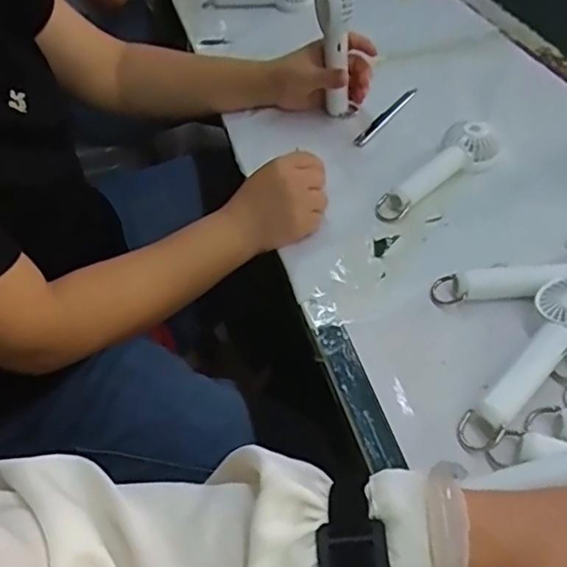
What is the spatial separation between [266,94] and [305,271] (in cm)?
26.8

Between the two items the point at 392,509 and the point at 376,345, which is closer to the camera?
the point at 392,509

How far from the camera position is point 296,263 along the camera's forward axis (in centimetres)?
52.3

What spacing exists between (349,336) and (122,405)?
11.08 inches

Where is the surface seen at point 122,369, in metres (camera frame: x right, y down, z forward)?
(-0.171, 0.091, 0.627)

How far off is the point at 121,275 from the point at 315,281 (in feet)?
0.53

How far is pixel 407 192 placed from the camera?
0.56 m

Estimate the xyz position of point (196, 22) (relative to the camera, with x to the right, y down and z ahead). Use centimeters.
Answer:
(-13.5, -40.3, 91.1)

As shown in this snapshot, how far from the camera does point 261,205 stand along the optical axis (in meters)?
0.52

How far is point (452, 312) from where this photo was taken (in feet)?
1.58

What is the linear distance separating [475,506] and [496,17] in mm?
766

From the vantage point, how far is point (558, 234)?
0.55 m

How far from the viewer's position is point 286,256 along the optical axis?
20.92 inches

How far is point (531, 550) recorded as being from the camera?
0.906ft

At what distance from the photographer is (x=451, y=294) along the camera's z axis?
478mm

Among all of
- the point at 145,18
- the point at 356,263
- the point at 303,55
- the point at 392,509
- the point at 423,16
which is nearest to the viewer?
the point at 392,509

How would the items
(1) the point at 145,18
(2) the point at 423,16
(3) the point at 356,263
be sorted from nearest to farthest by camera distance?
(3) the point at 356,263, (2) the point at 423,16, (1) the point at 145,18

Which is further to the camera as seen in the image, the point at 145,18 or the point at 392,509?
the point at 145,18

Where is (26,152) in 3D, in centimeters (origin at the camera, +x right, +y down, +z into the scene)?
(-21.0, -10.7, 48.3)

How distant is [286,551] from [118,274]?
27.0cm

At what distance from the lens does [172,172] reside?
2.837 feet

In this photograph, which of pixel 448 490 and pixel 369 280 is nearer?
pixel 448 490

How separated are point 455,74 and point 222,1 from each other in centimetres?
40.3
